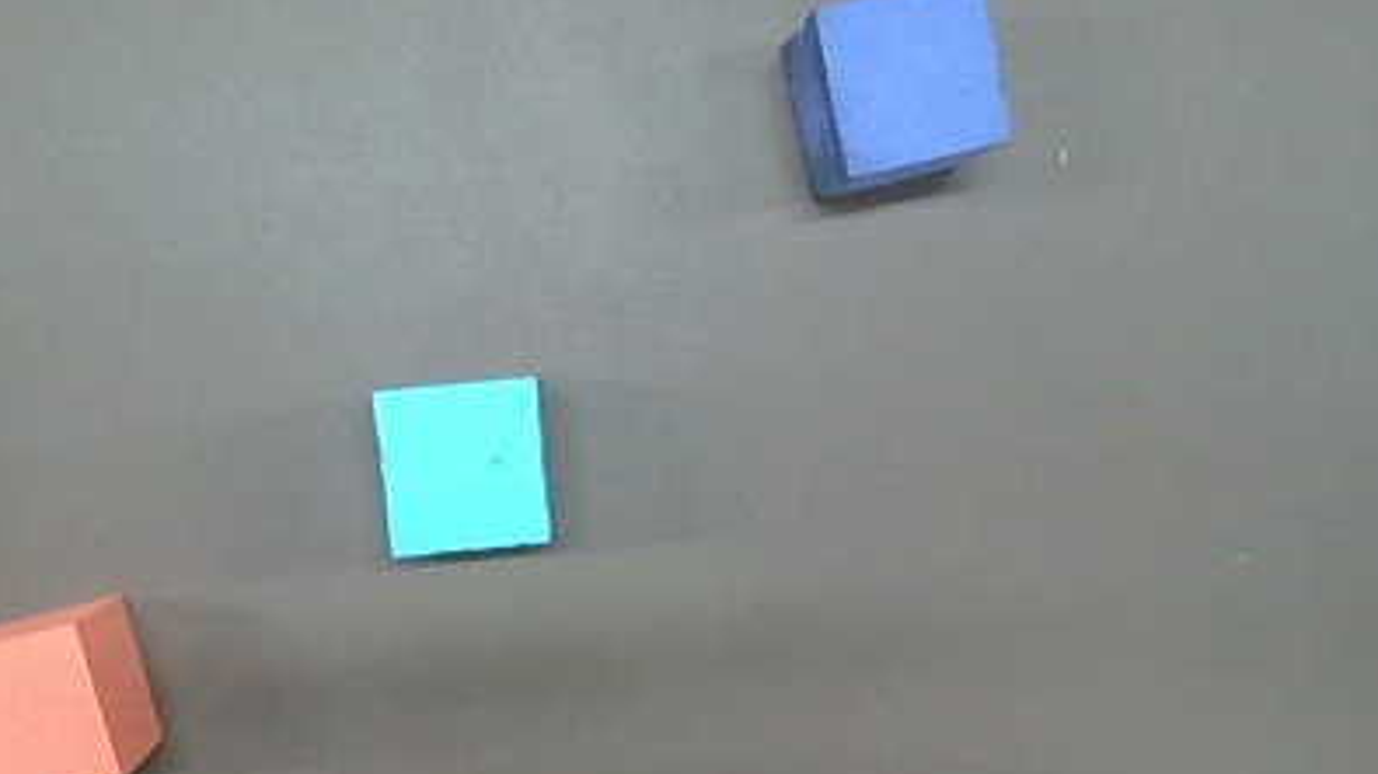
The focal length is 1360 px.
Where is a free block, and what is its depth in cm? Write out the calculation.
Pixel: (894, 71)
Edge pixels: (794, 110), (994, 60)
Apparent size = √((994 − 794)² + (110 − 60)²) = 206 px
Real size ≈ 7.3 cm
Depth = focal length × real size ÷ apparent size = 1360 × 7.3 ÷ 206 = 48.2 cm
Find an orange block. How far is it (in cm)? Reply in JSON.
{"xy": [47, 712], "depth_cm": 49.2}
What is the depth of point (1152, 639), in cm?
55.9
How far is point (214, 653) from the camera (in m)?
0.552
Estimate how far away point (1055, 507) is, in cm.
54.9
